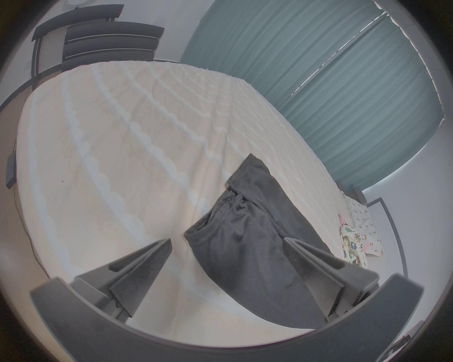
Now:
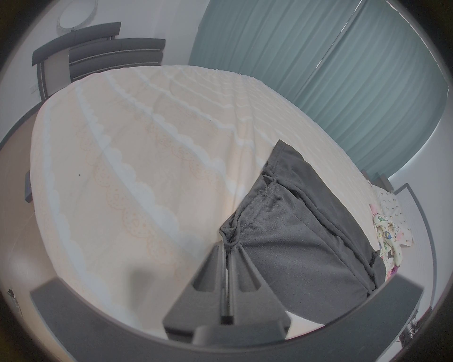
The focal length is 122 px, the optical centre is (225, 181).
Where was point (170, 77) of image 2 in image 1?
[156, 77]
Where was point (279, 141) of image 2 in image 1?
[250, 154]
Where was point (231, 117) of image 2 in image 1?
[206, 127]
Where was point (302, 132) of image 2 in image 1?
[279, 143]
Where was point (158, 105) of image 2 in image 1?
[137, 111]
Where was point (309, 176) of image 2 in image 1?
[271, 191]
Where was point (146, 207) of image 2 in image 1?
[118, 214]
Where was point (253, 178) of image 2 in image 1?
[217, 190]
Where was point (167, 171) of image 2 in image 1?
[137, 183]
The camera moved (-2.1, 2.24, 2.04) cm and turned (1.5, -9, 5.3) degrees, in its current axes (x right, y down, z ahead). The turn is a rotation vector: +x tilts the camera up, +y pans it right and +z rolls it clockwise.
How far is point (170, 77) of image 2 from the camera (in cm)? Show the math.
Match in image 1: (156, 77)
Lens distortion: too large to triangulate
Depth by eye ≈ 24.4 cm
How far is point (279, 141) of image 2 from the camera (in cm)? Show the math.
Match in image 1: (250, 154)
Lens distortion: too large to triangulate
Depth by eye ≈ 21.0 cm
